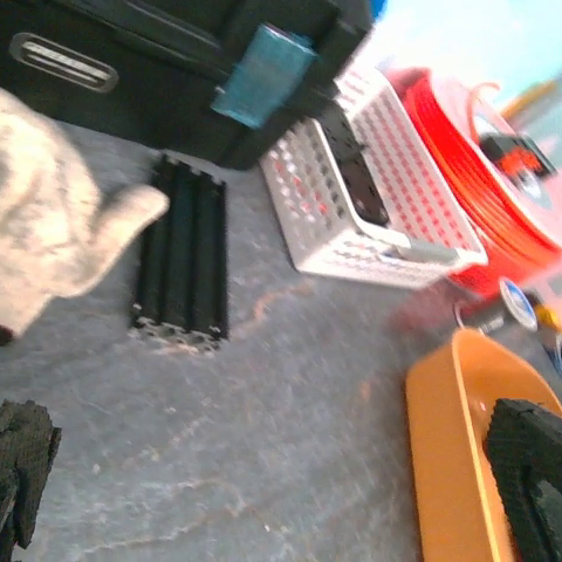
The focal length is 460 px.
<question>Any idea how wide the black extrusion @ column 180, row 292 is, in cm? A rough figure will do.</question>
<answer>approximately 6 cm</answer>
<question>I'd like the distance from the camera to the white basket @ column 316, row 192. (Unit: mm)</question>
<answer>approximately 392 mm</answer>
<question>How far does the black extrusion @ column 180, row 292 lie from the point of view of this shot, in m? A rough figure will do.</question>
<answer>approximately 0.30 m</answer>
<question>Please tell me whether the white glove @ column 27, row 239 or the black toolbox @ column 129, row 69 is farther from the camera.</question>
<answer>the black toolbox</answer>
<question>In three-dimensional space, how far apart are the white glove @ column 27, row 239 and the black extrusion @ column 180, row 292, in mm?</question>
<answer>approximately 94 mm</answer>
